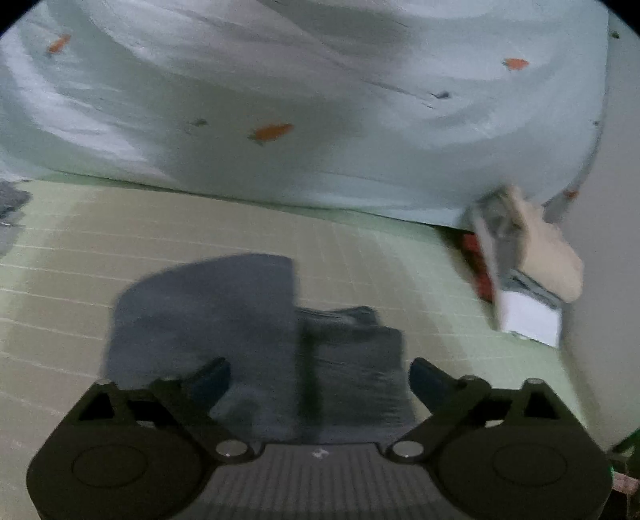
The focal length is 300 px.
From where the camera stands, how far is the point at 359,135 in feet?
1.468

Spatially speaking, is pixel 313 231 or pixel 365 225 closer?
pixel 313 231

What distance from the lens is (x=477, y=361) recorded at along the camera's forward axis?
0.414 metres

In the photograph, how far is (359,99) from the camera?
39.4cm

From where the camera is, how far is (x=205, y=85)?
35.4 cm

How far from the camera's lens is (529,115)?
1.363 feet

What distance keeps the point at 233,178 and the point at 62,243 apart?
1.047 ft

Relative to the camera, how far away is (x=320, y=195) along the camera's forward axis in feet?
1.857

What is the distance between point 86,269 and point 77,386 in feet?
0.571

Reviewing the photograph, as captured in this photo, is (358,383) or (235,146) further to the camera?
(235,146)

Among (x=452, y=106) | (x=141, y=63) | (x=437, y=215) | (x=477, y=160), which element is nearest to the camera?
(x=141, y=63)

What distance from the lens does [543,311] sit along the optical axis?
1.594 feet

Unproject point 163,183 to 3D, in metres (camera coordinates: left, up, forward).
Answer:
(0.286, 0.209, 0.490)

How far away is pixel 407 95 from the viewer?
392mm

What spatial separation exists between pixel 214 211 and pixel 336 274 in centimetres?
23.9

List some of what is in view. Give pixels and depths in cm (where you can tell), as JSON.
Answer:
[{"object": "green checked sheet", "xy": [360, 256], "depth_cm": 52.2}, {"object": "dark grey garment", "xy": [223, 320]}]

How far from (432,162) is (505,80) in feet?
0.781

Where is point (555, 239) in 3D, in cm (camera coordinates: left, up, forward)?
(-49.9, 11.3, 47.5)
